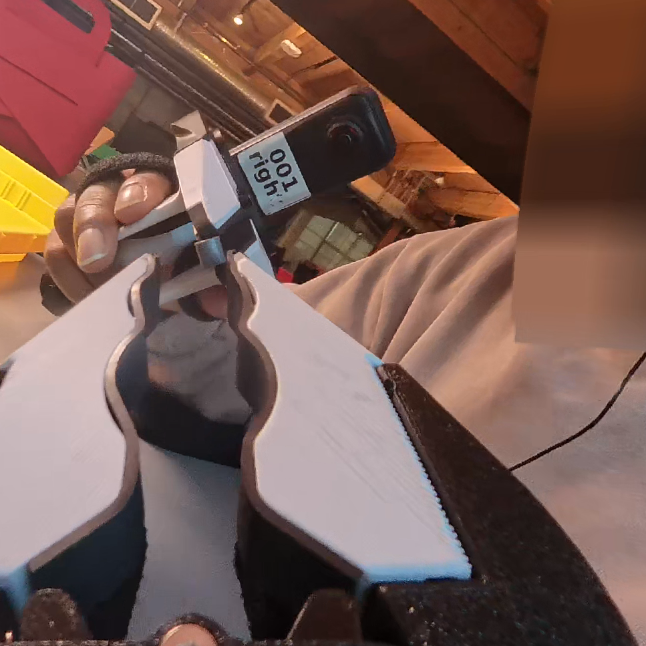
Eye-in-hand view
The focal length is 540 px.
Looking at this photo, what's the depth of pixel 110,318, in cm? About 10.1 centimetres.
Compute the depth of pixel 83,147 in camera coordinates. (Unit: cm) About 99.6 centimetres.
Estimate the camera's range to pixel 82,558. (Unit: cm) About 6.1 centimetres.
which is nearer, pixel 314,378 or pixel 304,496 Pixel 304,496.
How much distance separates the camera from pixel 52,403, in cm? About 8.0 centimetres.
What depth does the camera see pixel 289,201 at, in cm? About 31.2 centimetres.
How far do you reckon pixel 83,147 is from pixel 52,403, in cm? About 108.2 centimetres.
